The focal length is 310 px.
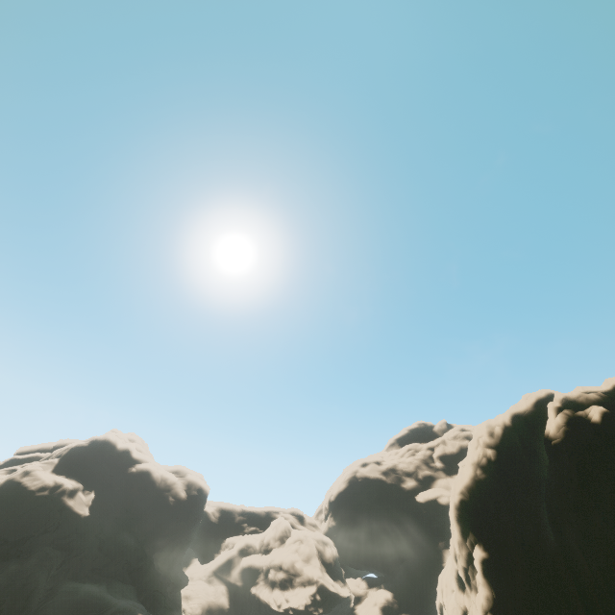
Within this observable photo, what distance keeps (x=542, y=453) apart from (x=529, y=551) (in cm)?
793

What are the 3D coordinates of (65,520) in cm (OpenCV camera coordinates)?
(-3922, 3454, 4991)

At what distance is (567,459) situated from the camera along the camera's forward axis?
81.6ft

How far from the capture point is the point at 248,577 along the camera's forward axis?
78.4 meters

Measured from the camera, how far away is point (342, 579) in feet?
248

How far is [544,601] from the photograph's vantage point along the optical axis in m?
23.5

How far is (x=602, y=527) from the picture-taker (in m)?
22.9

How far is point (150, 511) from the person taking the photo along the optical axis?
209ft

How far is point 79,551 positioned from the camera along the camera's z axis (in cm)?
5038

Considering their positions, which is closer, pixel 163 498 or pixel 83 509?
pixel 83 509

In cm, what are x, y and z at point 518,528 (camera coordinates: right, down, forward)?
(1806, 1888, 2633)

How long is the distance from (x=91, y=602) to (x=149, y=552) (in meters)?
13.9

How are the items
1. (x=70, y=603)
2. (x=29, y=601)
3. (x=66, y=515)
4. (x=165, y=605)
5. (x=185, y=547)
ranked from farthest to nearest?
(x=185, y=547)
(x=165, y=605)
(x=66, y=515)
(x=70, y=603)
(x=29, y=601)

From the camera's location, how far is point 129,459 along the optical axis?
70500mm

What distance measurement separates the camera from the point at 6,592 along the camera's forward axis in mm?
39625

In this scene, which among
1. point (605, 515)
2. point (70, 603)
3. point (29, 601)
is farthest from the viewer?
point (70, 603)

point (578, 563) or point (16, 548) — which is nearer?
point (578, 563)

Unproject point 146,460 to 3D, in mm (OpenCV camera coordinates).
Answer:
(-38244, 36417, 73062)

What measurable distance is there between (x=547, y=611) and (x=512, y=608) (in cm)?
230

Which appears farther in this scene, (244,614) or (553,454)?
(244,614)

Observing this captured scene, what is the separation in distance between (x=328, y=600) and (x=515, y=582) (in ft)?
191

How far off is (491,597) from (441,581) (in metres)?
24.7

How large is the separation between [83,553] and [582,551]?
6796 centimetres
